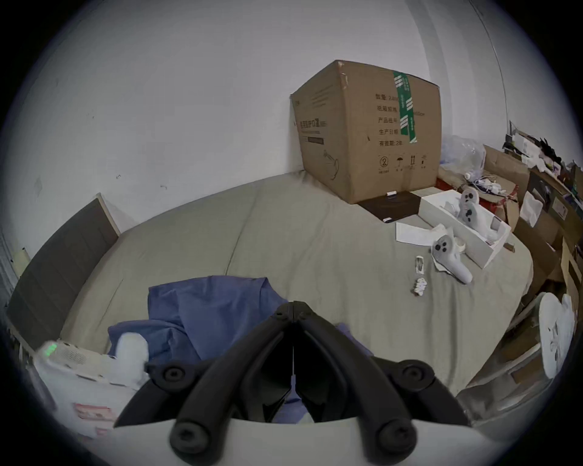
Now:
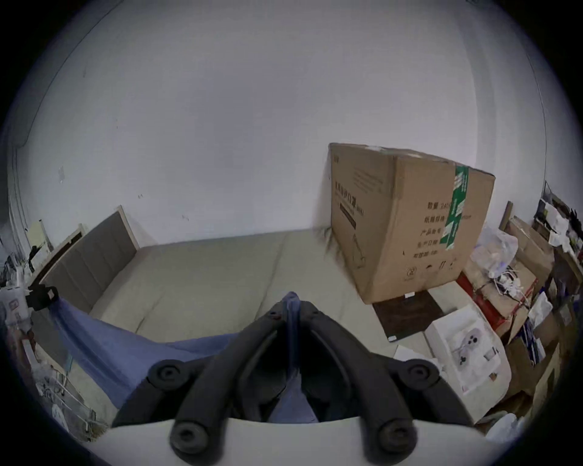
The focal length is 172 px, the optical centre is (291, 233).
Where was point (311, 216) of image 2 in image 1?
[284, 164]
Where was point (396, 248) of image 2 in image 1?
[360, 133]
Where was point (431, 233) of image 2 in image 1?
[388, 122]
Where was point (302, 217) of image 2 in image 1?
[276, 166]
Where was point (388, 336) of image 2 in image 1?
[382, 219]
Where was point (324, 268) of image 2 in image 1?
[303, 190]
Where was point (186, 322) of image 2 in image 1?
[169, 261]
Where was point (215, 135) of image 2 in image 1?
[186, 103]
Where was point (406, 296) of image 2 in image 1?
[389, 194]
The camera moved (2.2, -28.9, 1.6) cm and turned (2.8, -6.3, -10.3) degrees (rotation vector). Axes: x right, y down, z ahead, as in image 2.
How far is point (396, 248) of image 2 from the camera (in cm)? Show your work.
In image 1: (360, 133)
Lens distortion: too large to triangulate
Estimated depth: about 43.0 cm
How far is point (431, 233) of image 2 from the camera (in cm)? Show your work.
In image 1: (388, 122)
Lens distortion: too large to triangulate
Estimated depth: about 40.6 cm
